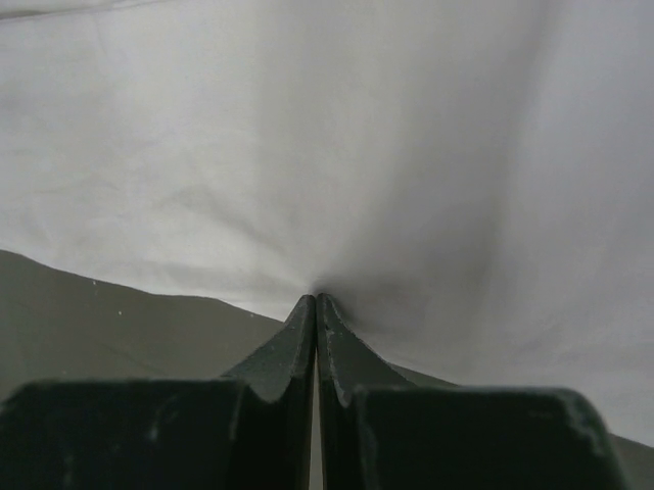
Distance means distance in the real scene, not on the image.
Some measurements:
Query: Straight-line distance, the spot at (x=614, y=425) to the spot at (x=208, y=78)? Round it. Tell me briefly.
Result: Looks like 17 centimetres.
Query: Please tell me the depth of the spot at (x=208, y=78) as seen from the camera. Round it. Tell me briefly.
Result: Roughly 14 centimetres from the viewpoint.
Query: distance from camera to the spot at (x=495, y=154)? Round it. Tell me briefly.
Result: 11 centimetres.
Query: The spot at (x=568, y=370) — depth? Round it. Answer in a sentence.
Result: The camera is 12 centimetres from the spot at (x=568, y=370).
Query: does the camera sit more than 6.9 centimetres from the spot at (x=145, y=151)
True or false?
Result: True.
